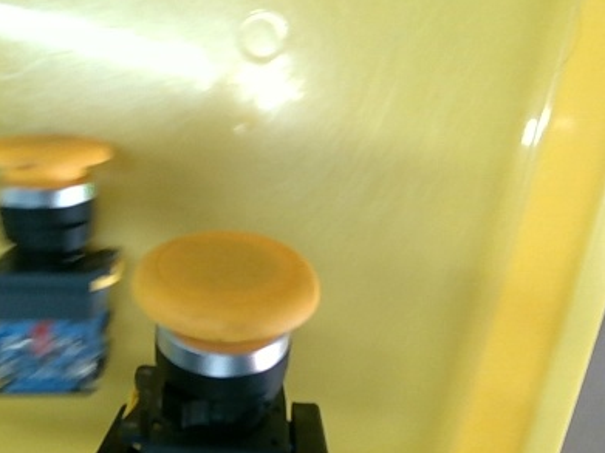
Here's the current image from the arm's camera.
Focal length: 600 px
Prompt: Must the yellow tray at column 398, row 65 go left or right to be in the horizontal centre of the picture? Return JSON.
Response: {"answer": "left"}

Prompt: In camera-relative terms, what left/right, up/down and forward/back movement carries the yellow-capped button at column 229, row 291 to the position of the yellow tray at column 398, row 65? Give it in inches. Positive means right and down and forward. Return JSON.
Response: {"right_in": 2.1, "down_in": -2.7, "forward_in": 3.0}

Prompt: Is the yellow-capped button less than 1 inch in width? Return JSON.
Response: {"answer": false}

